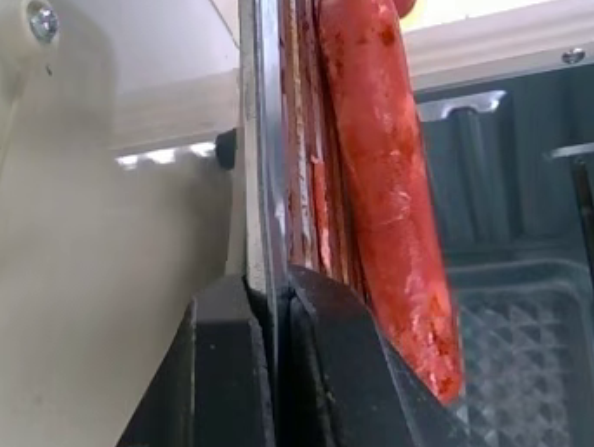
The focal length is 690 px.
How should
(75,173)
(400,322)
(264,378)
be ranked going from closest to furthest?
(264,378) → (400,322) → (75,173)

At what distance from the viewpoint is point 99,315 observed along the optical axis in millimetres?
234

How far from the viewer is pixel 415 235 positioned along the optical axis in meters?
0.146

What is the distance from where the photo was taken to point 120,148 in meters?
0.266

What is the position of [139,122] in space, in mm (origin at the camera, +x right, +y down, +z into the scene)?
(-66, -42, 281)

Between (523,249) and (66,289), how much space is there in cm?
21.8

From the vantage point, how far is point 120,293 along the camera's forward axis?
250 millimetres

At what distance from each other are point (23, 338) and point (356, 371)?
15.4cm

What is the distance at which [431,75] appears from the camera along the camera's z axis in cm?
24.0

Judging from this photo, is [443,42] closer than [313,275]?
No

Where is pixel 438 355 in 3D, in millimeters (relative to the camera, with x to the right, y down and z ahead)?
(29, 27, 145)

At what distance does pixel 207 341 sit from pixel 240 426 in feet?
0.041

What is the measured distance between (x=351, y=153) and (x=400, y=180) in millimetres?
11

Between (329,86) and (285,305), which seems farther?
(329,86)

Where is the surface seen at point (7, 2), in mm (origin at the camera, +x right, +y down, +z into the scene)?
(-86, -66, 195)

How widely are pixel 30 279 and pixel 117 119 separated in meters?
0.087

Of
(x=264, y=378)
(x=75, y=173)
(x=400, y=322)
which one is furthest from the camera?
(x=75, y=173)

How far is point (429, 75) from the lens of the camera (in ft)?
0.786

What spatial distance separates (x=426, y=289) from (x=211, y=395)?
0.286ft

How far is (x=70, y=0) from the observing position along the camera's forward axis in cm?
24.5

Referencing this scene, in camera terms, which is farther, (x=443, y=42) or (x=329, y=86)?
(x=443, y=42)

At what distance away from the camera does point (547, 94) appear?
0.251 m

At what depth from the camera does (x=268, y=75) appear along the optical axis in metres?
0.094
